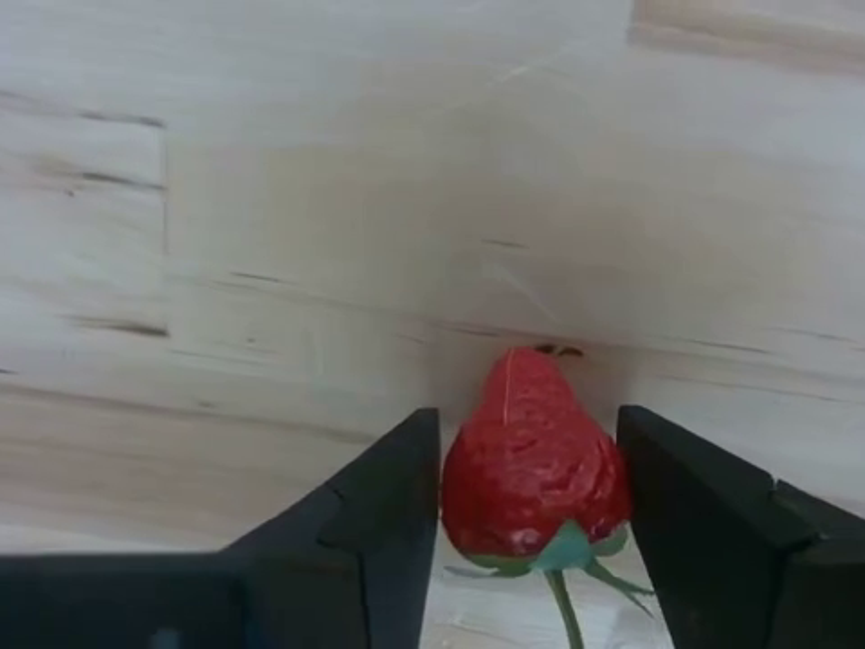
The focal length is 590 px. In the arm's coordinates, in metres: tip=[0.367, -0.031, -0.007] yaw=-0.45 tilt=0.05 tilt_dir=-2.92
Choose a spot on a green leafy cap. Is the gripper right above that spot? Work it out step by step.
Green leafy cap: at (566, 548)
Where the gripper would land: (531, 428)
Error right in the picture ≈ 0.004 m
Error up in the picture ≈ -0.006 m
Picture right, in the arm's axes = (cos(yaw), sin(yaw)) = (cos(-0.45), sin(-0.45)) = (0.900, -0.435)
Picture up, in the arm's axes = (-sin(yaw), cos(yaw)) = (0.435, 0.900)
Move = error right × picture right + error up × picture up = 0.004 × (0.900, -0.435) + (-0.006) × (0.435, 0.900) = (0.001, -0.007) m
Goal = tip + move = (0.367, -0.031) + (0.001, -0.007) = (0.368, -0.038) m
Length of the move = √(0.001² + (-0.007)²) = 0.007 m
Lined up (within 0.02 m)? 0.007 < 0.02, so yes
